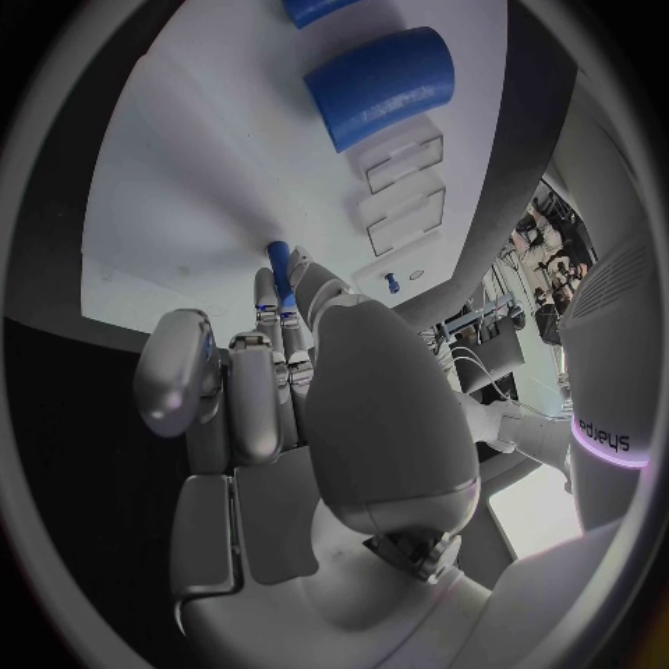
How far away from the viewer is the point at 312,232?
0.143 metres

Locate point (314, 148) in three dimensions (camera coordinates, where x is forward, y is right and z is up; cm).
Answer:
(8.7, -0.9, 8.5)

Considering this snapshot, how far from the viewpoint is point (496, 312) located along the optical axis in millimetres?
1166

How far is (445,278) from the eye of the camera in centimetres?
30.6

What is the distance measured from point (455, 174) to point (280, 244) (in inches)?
6.18

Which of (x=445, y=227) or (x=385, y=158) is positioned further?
(x=445, y=227)

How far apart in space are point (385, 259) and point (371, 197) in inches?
3.70

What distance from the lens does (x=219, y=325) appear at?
0.210 m

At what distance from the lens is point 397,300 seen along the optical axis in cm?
32.5

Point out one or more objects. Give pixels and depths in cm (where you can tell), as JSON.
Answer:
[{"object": "small blue peg", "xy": [279, 259], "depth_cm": 12.8}, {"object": "cylinders", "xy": [379, 87]}]

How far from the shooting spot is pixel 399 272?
229 millimetres

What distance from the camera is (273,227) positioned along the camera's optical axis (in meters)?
0.128

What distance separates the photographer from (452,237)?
198 millimetres

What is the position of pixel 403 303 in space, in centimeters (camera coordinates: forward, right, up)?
(36.5, 15.2, 4.9)

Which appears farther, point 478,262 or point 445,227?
point 478,262

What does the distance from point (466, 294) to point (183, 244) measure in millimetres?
612

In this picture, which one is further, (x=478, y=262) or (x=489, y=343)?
(x=489, y=343)

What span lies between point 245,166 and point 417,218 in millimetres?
129
